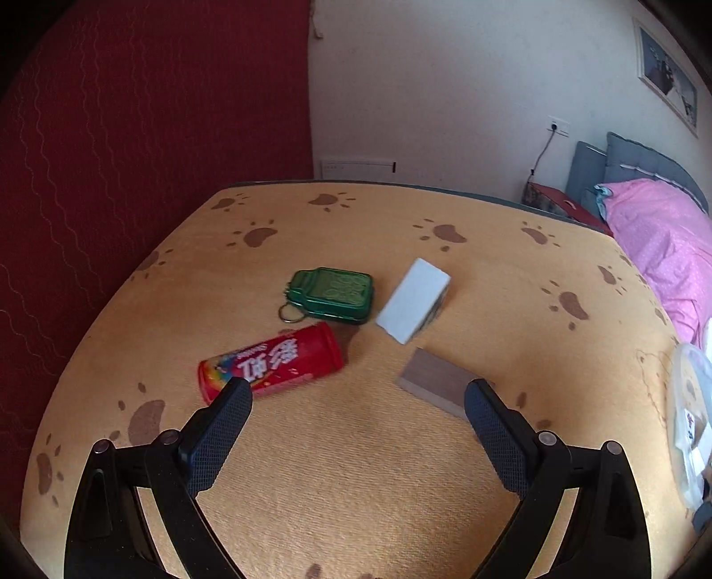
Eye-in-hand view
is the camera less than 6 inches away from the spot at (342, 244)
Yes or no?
No.
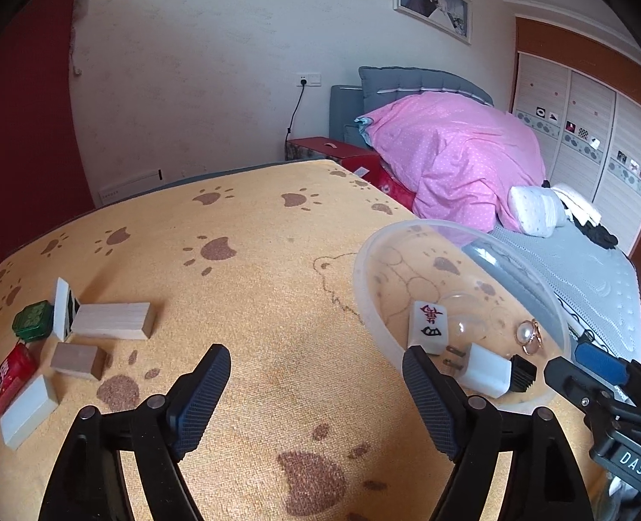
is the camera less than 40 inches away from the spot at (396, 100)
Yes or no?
No.
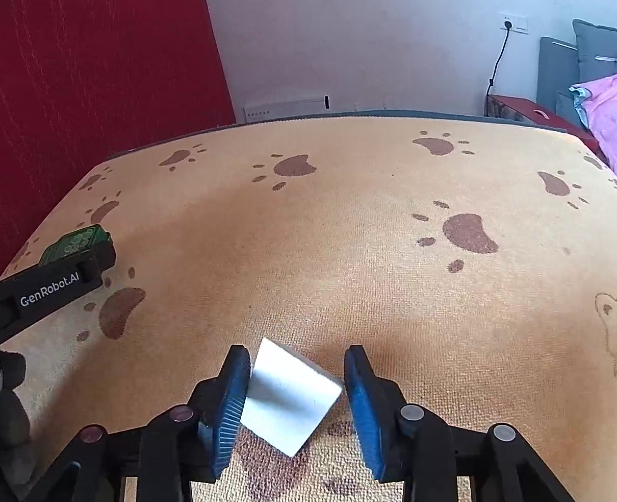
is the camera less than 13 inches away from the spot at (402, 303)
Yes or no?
Yes.
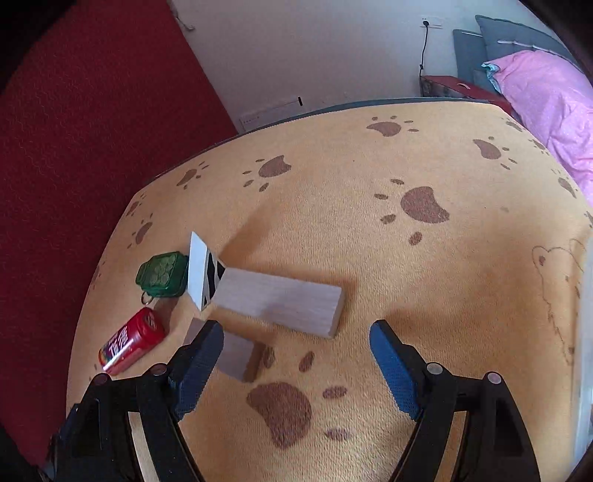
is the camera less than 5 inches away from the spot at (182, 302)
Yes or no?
No.
